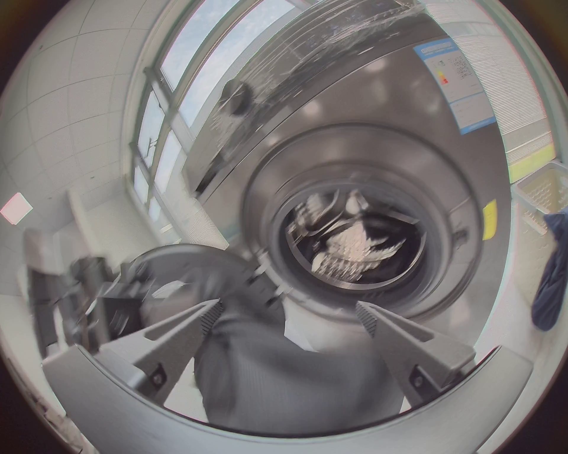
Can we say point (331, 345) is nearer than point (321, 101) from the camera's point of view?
No

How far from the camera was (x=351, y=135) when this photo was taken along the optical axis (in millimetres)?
159

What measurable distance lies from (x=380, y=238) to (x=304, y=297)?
1.158 ft

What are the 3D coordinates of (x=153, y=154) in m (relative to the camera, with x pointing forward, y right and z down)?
(1.840, -2.062, -1.144)

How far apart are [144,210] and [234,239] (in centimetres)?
430.0

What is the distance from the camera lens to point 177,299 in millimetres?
266

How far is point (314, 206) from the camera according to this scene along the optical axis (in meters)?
0.56

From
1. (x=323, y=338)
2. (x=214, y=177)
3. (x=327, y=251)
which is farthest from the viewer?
(x=327, y=251)

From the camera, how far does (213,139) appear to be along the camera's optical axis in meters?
0.25

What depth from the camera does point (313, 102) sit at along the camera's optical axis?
15.2 cm

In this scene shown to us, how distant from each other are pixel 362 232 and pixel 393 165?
41.0 cm

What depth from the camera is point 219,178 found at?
292 millimetres

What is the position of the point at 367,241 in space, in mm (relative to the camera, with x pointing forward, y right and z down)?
(536, 315, 56)

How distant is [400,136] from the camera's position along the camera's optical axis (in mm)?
132

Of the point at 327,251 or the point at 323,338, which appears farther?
the point at 327,251

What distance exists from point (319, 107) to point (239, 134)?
0.13 metres

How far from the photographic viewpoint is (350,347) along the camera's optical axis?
39.7 centimetres

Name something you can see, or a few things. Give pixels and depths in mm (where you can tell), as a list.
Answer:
- drum (355, 248): 570 mm
- basket (541, 189)
- grey cloth (284, 378)
